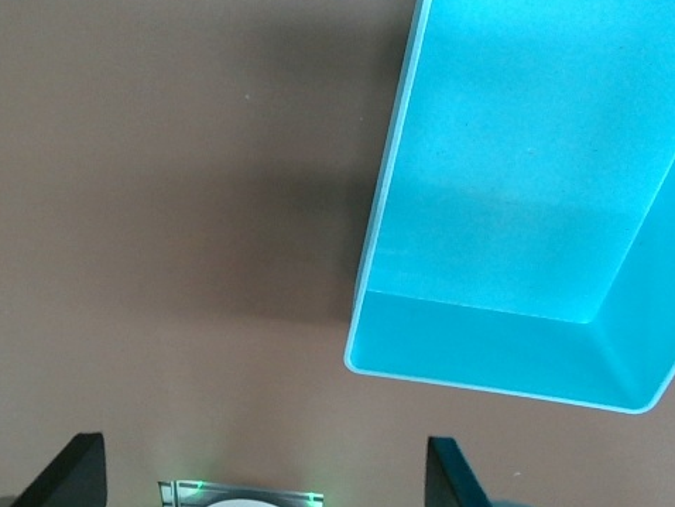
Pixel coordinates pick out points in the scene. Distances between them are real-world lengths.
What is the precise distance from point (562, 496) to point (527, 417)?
13.9 centimetres

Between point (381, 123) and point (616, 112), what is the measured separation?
173 millimetres

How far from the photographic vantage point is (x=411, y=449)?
602mm

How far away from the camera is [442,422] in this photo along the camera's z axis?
581 mm

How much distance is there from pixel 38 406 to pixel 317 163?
0.420 m

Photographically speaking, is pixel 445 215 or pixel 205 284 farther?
pixel 205 284

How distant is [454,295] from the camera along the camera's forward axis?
49.7 centimetres

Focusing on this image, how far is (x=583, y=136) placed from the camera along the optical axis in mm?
424

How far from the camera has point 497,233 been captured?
1.528ft

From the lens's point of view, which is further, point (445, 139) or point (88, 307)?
point (88, 307)

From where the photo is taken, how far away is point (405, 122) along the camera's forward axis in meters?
0.421

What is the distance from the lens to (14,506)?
11.2cm

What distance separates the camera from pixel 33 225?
0.470 meters

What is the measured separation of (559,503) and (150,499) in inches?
19.18

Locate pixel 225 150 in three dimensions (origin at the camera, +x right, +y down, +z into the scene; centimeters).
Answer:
(-9.0, -8.3, 43.3)

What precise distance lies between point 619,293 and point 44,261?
0.510 metres

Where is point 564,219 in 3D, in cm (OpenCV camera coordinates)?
(18.6, -2.8, 45.8)

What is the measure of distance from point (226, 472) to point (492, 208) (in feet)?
1.394

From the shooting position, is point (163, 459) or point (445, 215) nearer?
point (445, 215)

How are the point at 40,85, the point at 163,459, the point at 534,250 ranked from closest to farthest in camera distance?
the point at 40,85, the point at 534,250, the point at 163,459

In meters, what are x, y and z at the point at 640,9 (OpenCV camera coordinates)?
(0.205, -0.166, 0.380)

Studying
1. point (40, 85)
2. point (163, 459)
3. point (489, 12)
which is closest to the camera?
point (489, 12)

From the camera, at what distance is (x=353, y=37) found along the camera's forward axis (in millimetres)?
391
